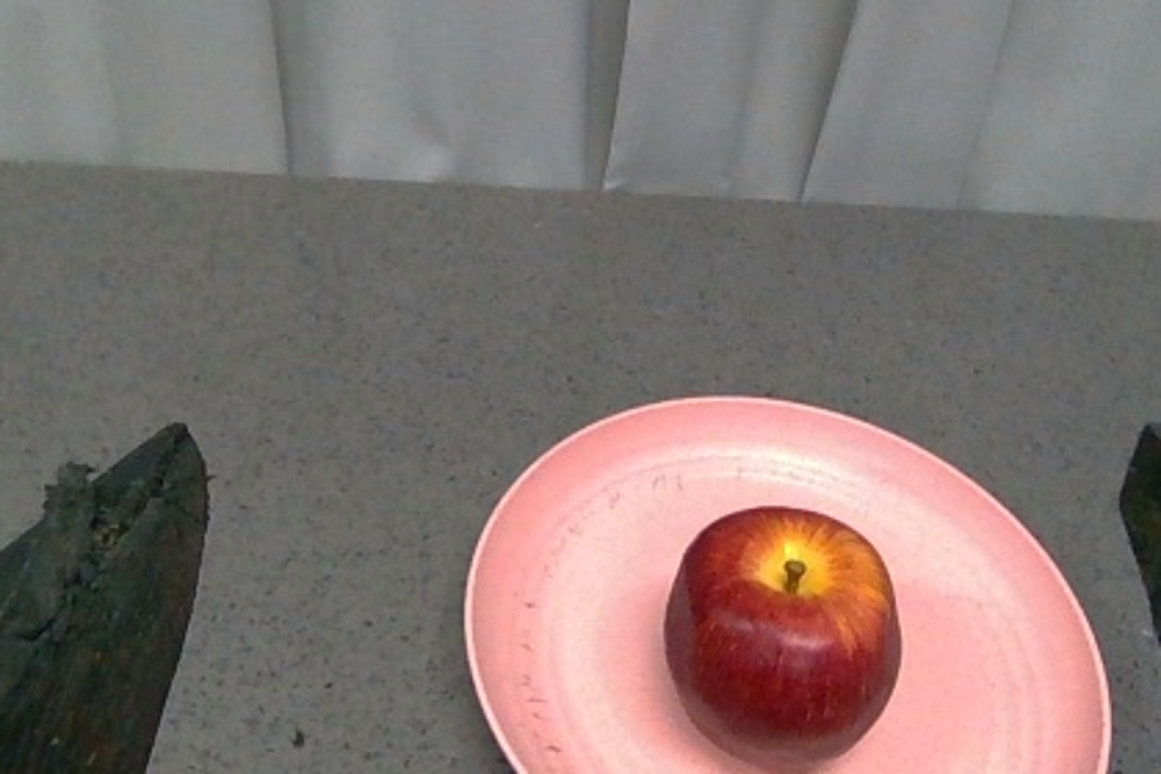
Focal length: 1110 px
[request] The plate at pixel (996,742) to the apple at pixel (783,631), how far, in centimetres? Answer in a sentence.
[reply] The direct distance between the plate at pixel (996,742) and the apple at pixel (783,631) works out to 11.2 centimetres.
[request] To pick up the apple at pixel (783,631), how wide is it across, in centimetres? Answer in a sentence.
[reply] The physical width of the apple at pixel (783,631) comes out to 7.4 centimetres.
[request] Guess how far the plate at pixel (996,742) is from the lens. (Unit: centimetres) Answer in a sentence.
[reply] The plate at pixel (996,742) lies at roughly 38.4 centimetres from the camera.
[request] What's the depth to the apple at pixel (783,631), in centimetres? Answer in a sentence.
[reply] Measured from the camera, the apple at pixel (783,631) is 33.7 centimetres away.
